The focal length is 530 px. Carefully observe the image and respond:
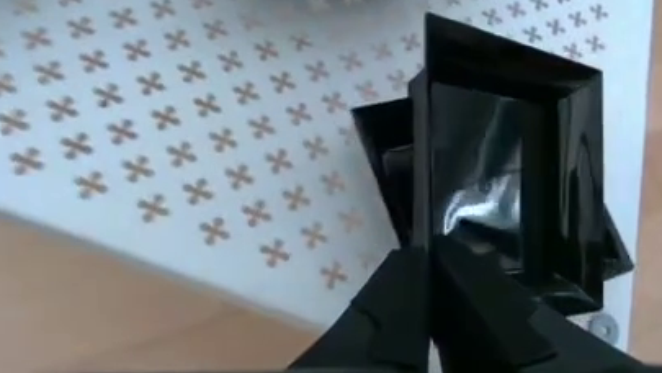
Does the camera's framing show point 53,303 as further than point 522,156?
Yes

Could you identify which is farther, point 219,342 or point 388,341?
point 219,342

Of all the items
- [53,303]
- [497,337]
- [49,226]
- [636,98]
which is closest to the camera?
[497,337]

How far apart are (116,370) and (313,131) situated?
16.4 centimetres

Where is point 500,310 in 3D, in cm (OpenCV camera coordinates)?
(2.3, 1.7, 7.1)

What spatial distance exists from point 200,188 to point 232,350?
14.3cm

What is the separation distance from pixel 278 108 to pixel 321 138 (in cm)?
1.5

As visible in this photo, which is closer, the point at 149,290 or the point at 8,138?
the point at 8,138

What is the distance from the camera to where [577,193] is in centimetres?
13.5

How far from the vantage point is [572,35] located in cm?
18.7

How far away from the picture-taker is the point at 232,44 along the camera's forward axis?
0.514ft

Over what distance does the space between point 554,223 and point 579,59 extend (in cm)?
8.1

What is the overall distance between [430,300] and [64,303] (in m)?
0.221

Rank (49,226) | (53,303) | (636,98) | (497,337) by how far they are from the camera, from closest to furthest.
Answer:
(497,337) → (49,226) → (636,98) → (53,303)

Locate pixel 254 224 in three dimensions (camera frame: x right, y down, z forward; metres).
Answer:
(-0.020, 0.010, 0.143)

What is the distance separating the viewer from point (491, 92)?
0.135 meters

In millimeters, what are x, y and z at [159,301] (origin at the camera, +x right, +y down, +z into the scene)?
(-81, 55, 262)

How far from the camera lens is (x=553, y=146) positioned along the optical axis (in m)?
0.138

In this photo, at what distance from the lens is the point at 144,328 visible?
0.257 m

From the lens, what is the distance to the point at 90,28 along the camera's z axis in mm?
149

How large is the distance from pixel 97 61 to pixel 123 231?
0.157ft

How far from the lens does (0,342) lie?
0.245 m

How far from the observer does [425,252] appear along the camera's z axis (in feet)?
0.313
